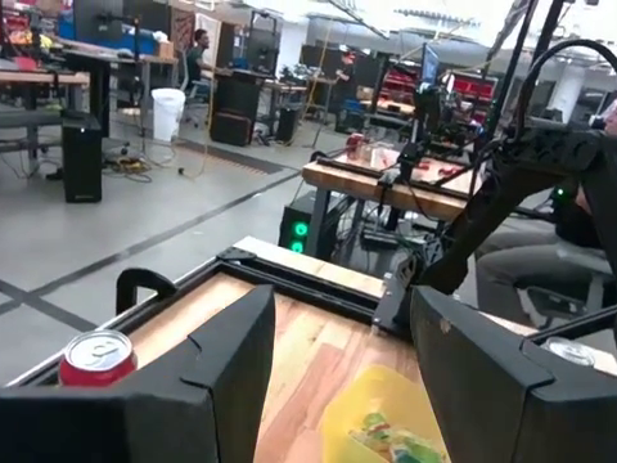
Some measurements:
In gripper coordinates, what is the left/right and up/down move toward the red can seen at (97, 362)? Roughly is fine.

The gripper should go 20 centimeters to the left and 17 centimeters down.

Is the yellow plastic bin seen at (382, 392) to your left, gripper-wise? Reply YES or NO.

NO.

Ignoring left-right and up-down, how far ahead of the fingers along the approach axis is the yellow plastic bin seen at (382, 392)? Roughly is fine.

Close to 32 centimeters.

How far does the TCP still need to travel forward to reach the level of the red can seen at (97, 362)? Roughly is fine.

That'd be 21 centimeters.

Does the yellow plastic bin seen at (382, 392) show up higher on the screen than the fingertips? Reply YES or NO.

NO.

